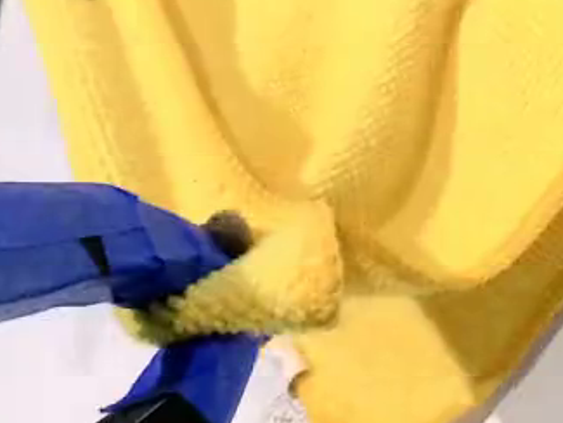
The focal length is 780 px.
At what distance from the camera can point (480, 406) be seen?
0.199 m

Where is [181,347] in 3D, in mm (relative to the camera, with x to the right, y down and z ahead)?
(-15, 20, 117)

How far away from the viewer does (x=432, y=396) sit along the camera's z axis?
0.655ft

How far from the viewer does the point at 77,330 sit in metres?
0.527

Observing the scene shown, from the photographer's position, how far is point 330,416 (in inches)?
8.93

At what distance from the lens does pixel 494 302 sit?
18.3cm

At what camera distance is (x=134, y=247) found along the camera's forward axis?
104 mm

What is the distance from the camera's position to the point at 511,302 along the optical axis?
0.588 feet

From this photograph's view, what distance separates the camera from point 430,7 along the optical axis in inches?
6.89

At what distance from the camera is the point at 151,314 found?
117 millimetres
